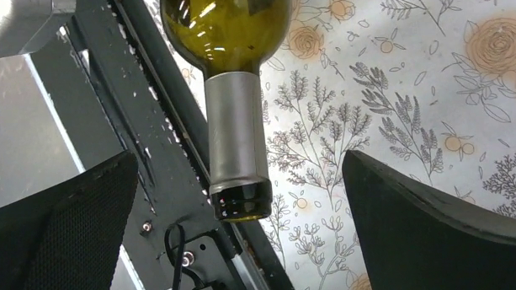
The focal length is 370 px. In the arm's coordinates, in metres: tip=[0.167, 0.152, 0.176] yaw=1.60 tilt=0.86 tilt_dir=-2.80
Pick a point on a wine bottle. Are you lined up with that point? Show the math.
Wine bottle: at (226, 6)
Going straight down, the gripper lands at: (253, 152)
Error right in the image ≈ -0.018 m
Error up in the image ≈ 0.068 m
Image right, in the arm's axes = (cos(yaw), sin(yaw)) = (cos(1.60), sin(1.60)) = (-0.029, 1.000)
Image up, in the arm's axes = (-sin(yaw), cos(yaw)) = (-1.000, -0.029)
Move = error right · image right + error up · image up = -0.018 · (-0.029, 1.000) + 0.068 · (-1.000, -0.029) = (-0.067, -0.020) m
Goal = tip + move = (0.167, 0.152) + (-0.067, -0.020) = (0.100, 0.132) m
Length of the move = √((-0.067)² + (-0.020)²) = 0.070 m
Lined up (within 0.02 m)? 0.070 ≥ 0.02, so no
